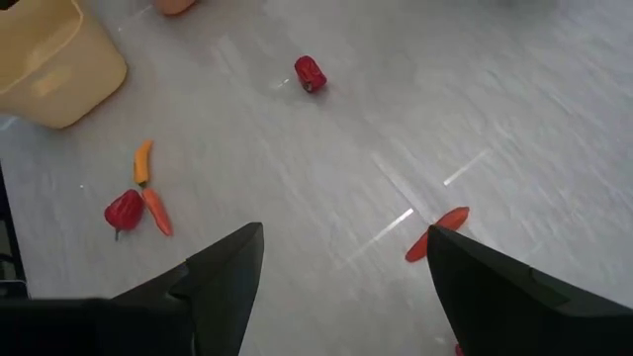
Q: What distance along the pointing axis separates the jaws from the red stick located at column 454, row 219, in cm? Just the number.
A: 11.9
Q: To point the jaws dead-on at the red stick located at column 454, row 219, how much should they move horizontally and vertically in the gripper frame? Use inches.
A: 3.7 right and 2.2 down
